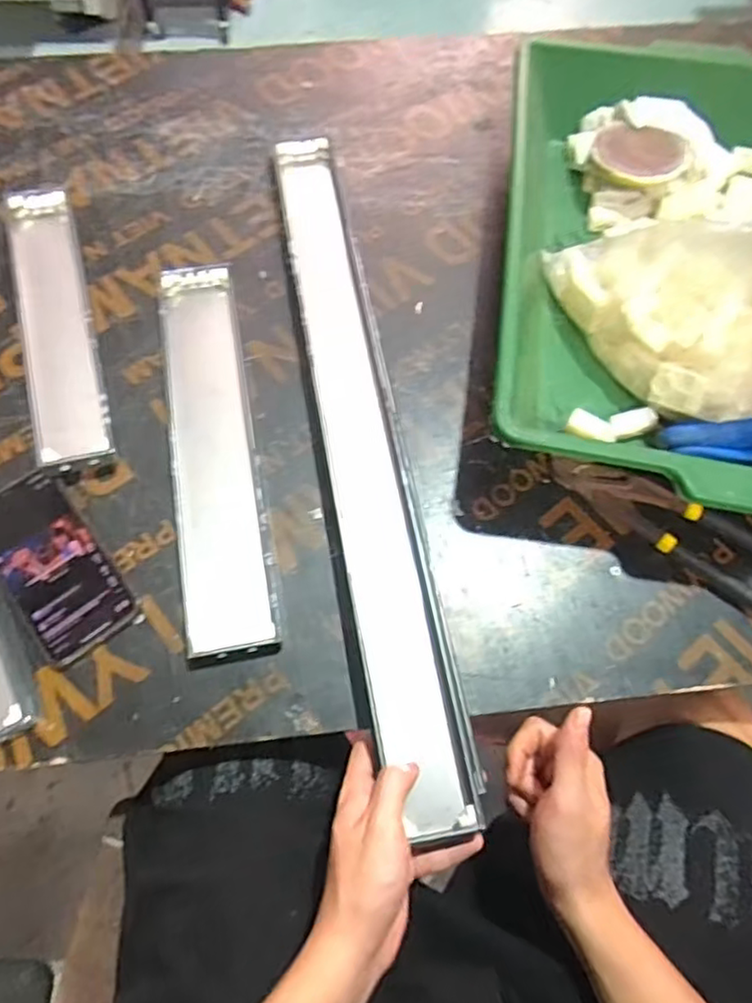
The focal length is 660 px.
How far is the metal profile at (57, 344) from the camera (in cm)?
61.3
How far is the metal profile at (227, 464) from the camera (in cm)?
56.5
